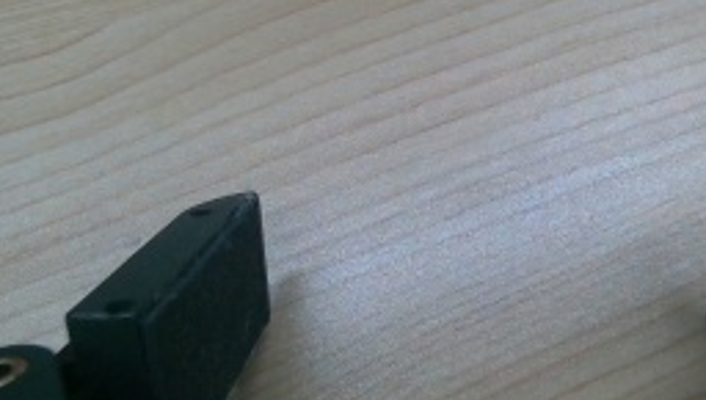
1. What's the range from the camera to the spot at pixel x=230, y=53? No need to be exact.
14 centimeters, roughly.
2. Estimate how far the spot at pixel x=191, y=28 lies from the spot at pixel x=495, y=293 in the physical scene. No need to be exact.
Somewhere around 10 centimeters.
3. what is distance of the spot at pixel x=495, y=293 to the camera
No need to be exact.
Roughly 11 centimeters from the viewpoint.
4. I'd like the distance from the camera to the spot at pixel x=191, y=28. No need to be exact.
About 15 centimeters from the camera.
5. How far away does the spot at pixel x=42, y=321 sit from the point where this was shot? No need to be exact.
I'd estimate 11 centimeters.
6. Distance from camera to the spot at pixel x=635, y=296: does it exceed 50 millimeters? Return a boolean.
True
